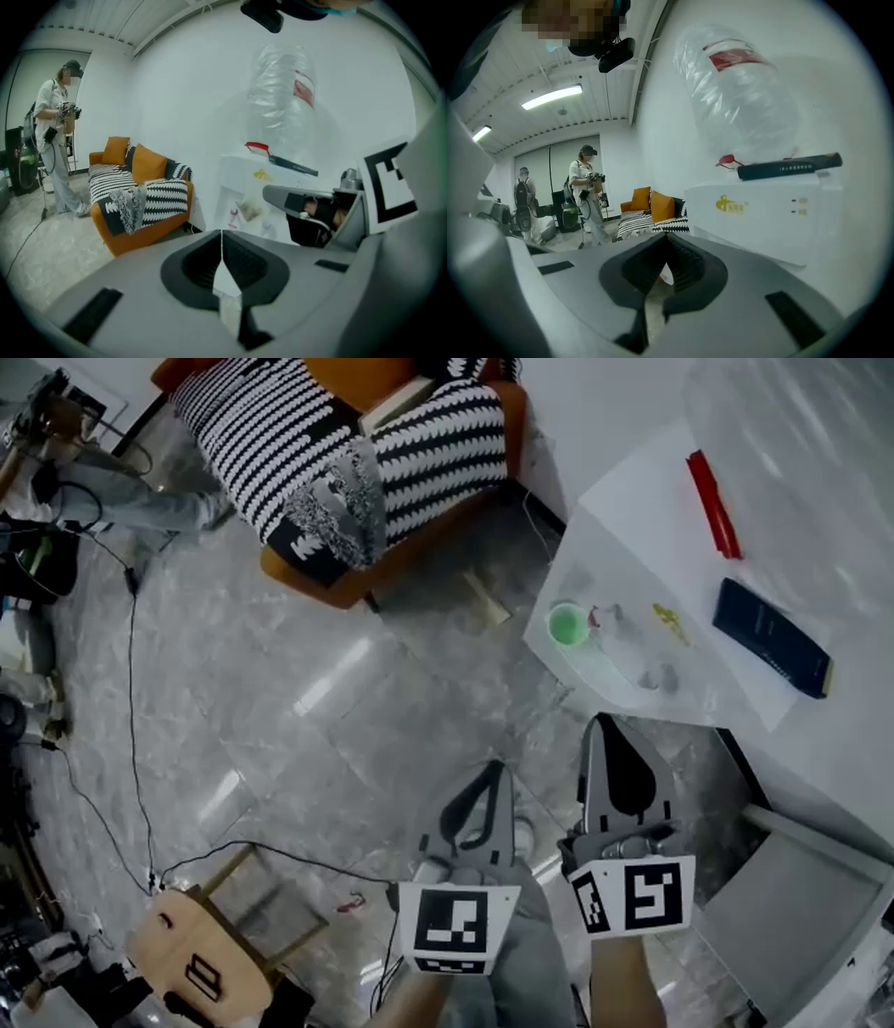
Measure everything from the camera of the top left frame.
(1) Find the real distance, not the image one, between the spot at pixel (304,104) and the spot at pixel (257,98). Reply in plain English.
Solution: Taking depth into account, the spot at pixel (304,104) and the spot at pixel (257,98) are 147 mm apart.
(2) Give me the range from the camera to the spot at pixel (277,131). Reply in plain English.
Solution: In this image, the depth of the spot at pixel (277,131) is roughly 278 mm.
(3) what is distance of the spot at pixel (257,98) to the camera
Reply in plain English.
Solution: The camera is separated from the spot at pixel (257,98) by 278 mm.
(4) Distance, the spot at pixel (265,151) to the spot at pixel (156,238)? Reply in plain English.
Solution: The direct distance between the spot at pixel (265,151) and the spot at pixel (156,238) works out to 849 mm.
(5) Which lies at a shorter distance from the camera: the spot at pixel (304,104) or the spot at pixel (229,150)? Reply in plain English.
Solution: The spot at pixel (304,104) and the spot at pixel (229,150) differ in depth, and the closer of them is the spot at pixel (304,104).
